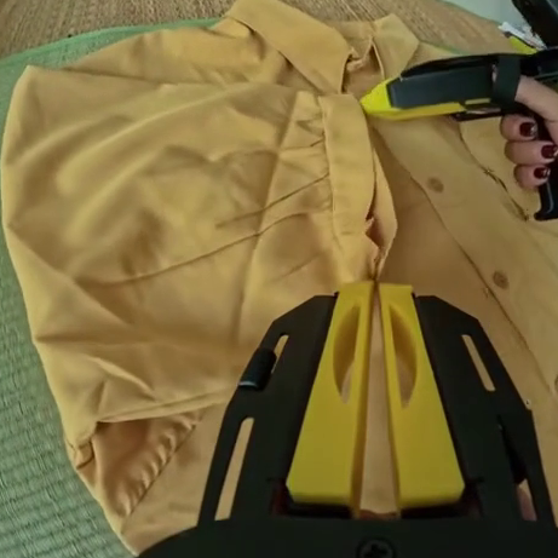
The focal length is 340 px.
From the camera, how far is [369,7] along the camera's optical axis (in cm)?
45.2

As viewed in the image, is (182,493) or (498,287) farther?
(498,287)

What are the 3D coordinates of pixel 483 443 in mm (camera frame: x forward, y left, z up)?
(58, -42, -36)

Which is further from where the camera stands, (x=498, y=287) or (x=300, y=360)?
(x=498, y=287)

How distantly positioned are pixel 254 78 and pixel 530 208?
0.327 metres

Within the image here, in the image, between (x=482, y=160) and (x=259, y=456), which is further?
(x=482, y=160)

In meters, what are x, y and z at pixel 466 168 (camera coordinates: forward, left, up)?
(0.310, -0.191, 0.121)

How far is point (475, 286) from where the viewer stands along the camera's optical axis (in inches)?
9.80

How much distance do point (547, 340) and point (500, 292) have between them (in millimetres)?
73

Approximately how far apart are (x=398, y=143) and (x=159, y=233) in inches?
8.92

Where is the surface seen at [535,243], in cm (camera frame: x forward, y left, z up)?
(29.0, -26.9, 4.2)

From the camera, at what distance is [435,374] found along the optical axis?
0.258ft

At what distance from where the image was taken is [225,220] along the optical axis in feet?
0.751

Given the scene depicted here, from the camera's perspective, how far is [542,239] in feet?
0.971

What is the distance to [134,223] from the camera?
0.217 m

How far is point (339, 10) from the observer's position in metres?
0.421

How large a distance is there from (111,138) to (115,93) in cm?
5.5

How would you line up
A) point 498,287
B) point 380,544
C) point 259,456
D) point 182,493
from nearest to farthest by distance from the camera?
point 380,544, point 259,456, point 182,493, point 498,287

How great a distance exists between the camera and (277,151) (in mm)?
263

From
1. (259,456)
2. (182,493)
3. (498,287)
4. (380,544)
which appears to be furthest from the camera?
(498,287)

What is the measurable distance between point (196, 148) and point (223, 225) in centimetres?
7.3

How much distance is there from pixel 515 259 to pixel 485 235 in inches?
1.57

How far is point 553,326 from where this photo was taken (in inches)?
9.84
